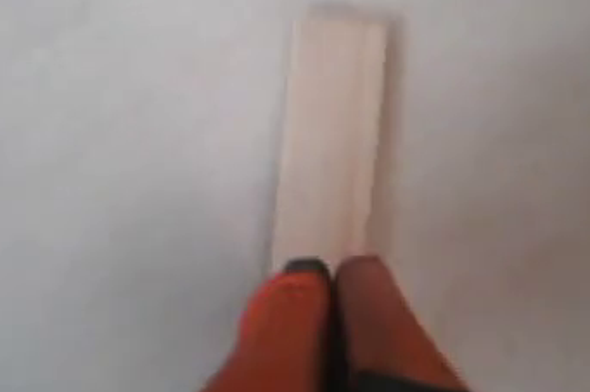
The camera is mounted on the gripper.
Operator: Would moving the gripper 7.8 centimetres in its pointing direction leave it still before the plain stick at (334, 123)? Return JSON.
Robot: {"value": false}
